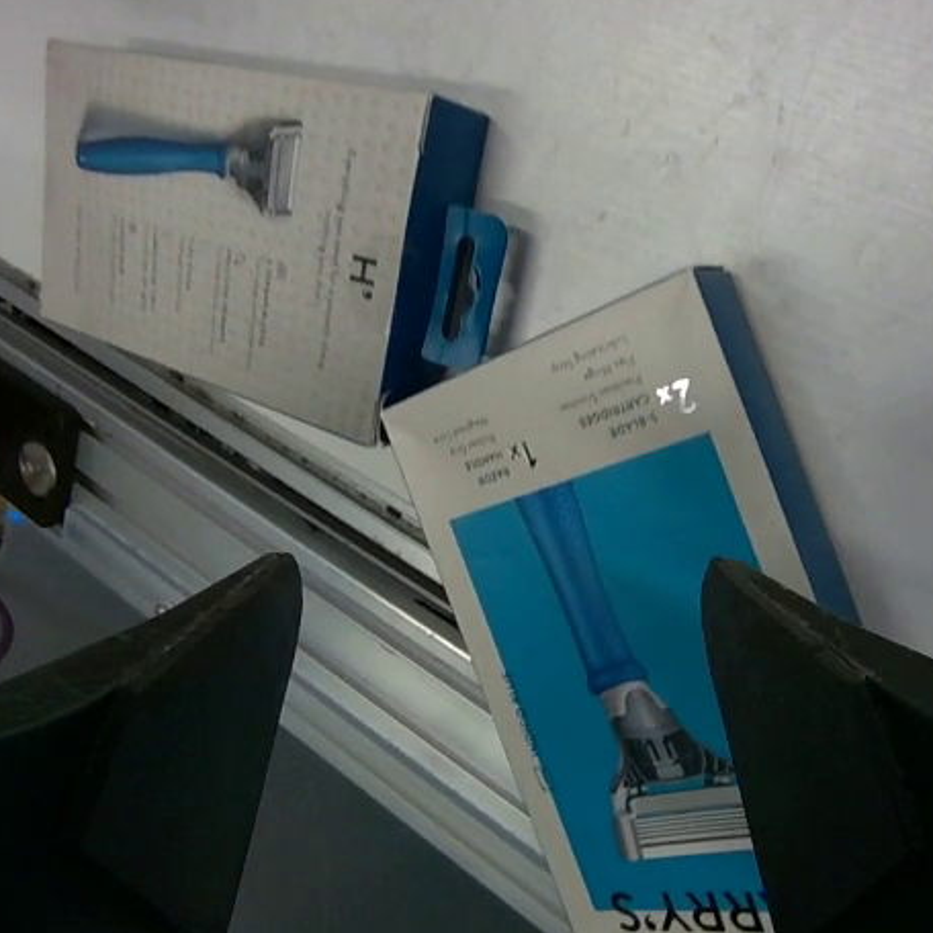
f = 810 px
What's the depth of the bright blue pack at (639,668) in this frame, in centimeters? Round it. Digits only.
23
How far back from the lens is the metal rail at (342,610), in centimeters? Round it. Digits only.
34
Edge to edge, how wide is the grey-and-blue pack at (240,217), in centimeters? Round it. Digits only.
11
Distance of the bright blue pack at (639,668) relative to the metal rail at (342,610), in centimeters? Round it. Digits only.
15
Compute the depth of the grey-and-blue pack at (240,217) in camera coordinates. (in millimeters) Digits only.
279
